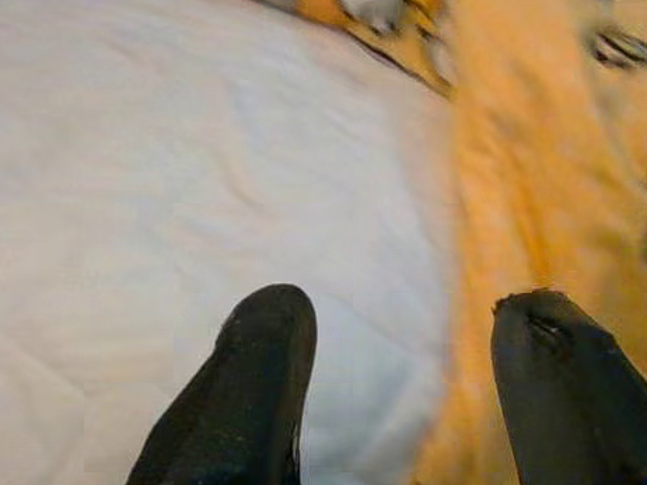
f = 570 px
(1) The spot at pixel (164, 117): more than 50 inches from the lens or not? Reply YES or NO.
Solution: NO
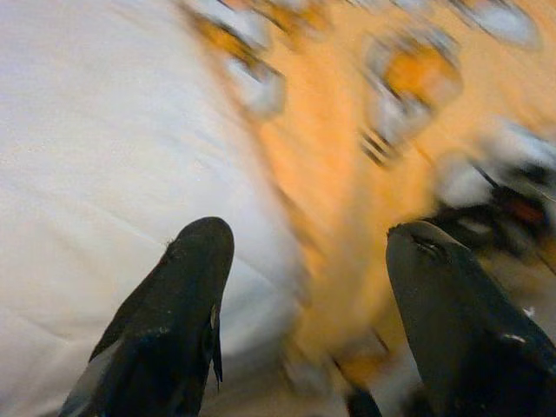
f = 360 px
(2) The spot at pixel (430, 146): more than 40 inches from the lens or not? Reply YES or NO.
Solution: NO
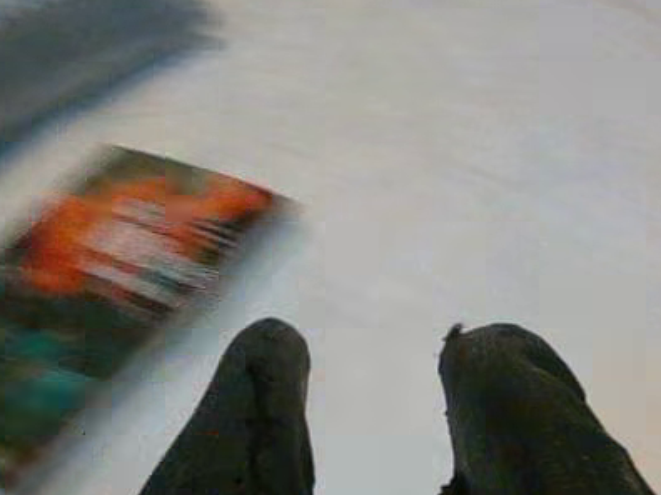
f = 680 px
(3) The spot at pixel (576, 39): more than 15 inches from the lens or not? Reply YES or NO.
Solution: YES
